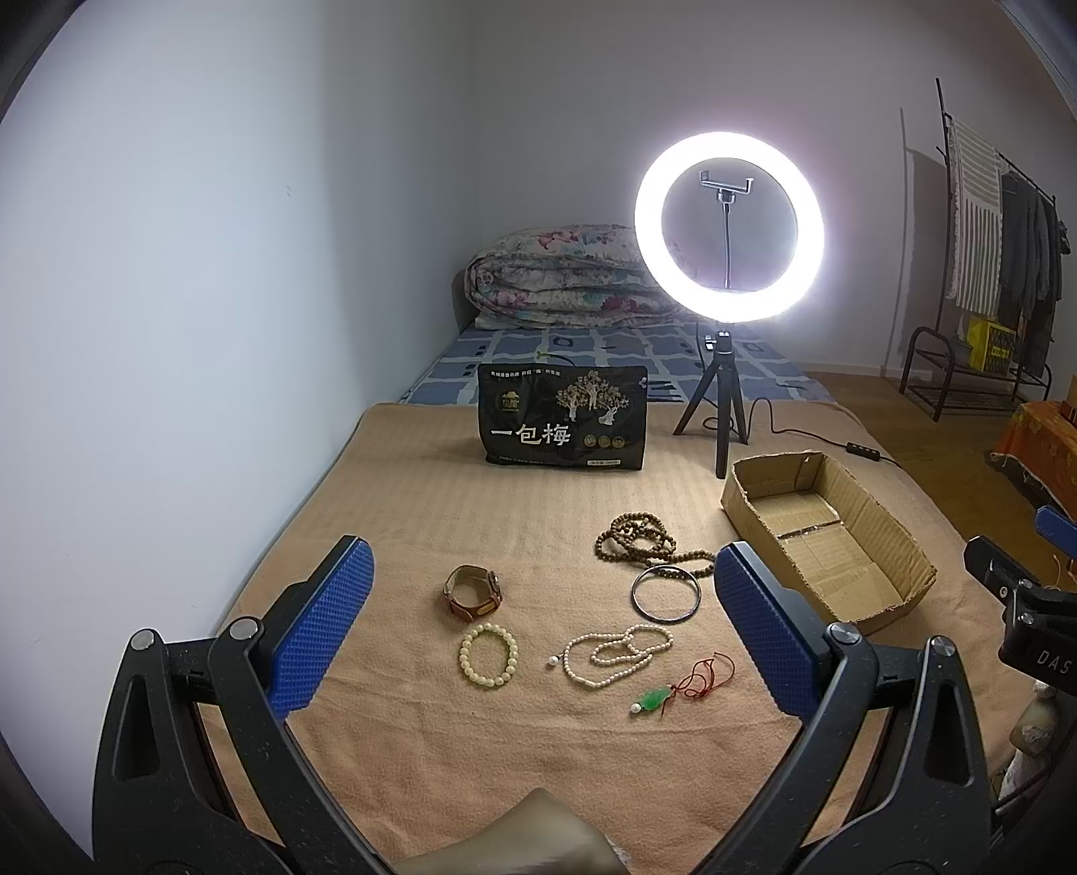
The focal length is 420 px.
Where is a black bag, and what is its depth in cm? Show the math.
Position in the image: (563, 425)
Endpoints: (477, 412), (646, 419)
Span in pixels = √((646 - 477)² + (419 - 412)²) = 169 px
Physical span ≈ 23.5 cm
Distance = focal length · physical span / span in pixels = 420 · 23.5 / 169 = 58.4 cm
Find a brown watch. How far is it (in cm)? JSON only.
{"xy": [473, 593], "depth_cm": 39.3}
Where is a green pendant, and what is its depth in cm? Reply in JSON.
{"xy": [653, 701], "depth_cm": 27.5}
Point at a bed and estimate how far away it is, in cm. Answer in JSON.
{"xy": [418, 499], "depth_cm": 53.3}
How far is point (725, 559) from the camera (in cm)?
10.0
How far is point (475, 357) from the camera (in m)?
1.091
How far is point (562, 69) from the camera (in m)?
1.219
